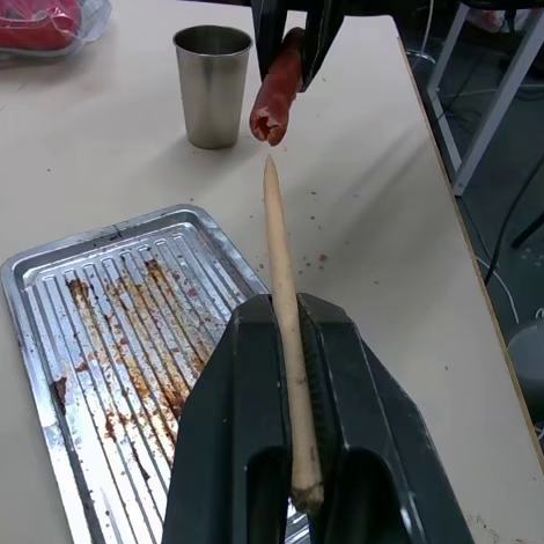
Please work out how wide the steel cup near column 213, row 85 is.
5.1 cm
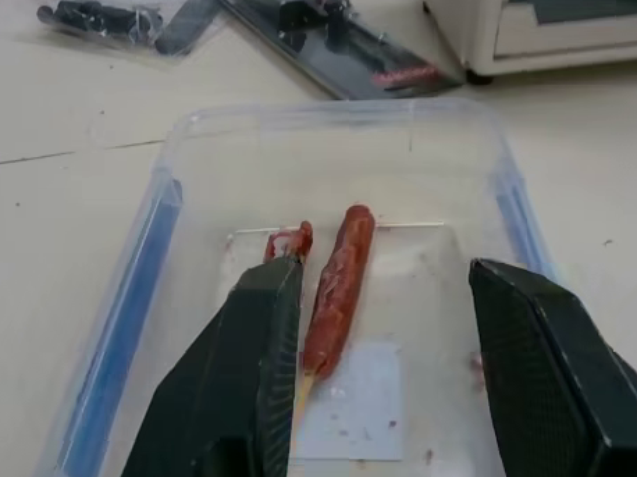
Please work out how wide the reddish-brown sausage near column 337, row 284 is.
1.8 cm
